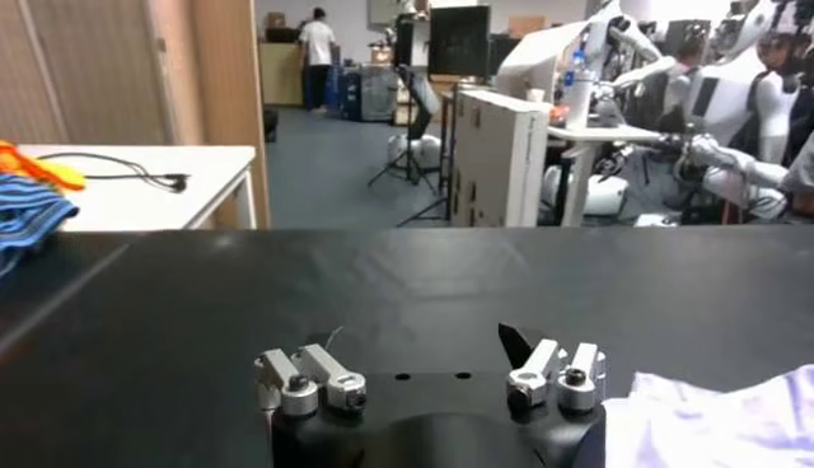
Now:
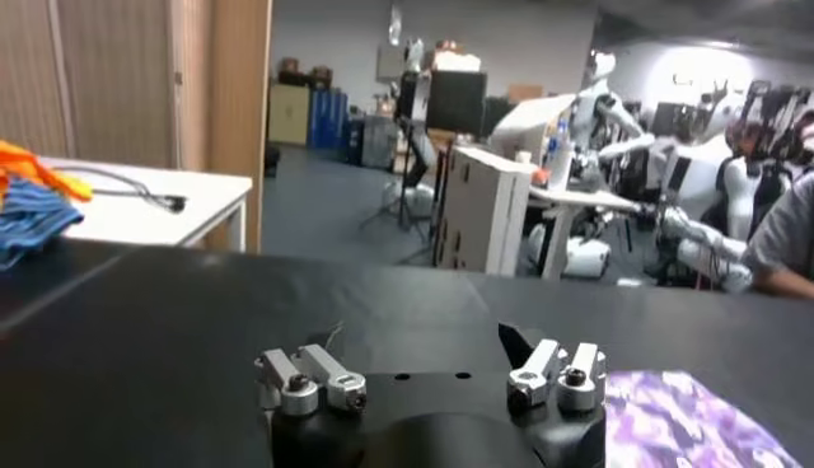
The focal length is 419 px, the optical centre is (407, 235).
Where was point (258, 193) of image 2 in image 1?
[262, 162]
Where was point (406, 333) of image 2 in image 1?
[445, 305]
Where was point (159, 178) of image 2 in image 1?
[156, 156]
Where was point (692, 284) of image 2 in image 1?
[719, 214]
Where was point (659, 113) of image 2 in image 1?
[670, 33]
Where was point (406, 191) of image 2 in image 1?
[412, 143]
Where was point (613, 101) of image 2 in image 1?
[627, 23]
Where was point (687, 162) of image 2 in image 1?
[714, 82]
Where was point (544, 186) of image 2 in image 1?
[562, 124]
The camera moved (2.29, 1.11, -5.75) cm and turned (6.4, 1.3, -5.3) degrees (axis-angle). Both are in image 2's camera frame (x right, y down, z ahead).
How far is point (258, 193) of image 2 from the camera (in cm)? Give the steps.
Match in image 1: (262, 162)
Lens distortion: small
Without the rotation = (262, 162) rotated by (-6.4, -1.3, 5.3) degrees = (259, 196)
Parallax in y = 196 - 193 = 3 px, too small to triangulate
Estimated depth ≈ 206.7 cm
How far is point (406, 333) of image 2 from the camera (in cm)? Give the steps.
Match in image 1: (445, 305)
Lens distortion: small
Without the rotation = (445, 305) rotated by (-6.4, -1.3, 5.3) degrees = (427, 357)
Parallax in y = 357 - 333 = 24 px
Pixels from centre = 357 - 235 = 122 px
Depth = (focal length · move down - pixels from centre · move ahead) / parallax = (419 · 1.11 - 122 · (-5.75)) / 24 = (465.09 - (-701.5)) / 24 = 1166.59 / 24 = 48.6 cm
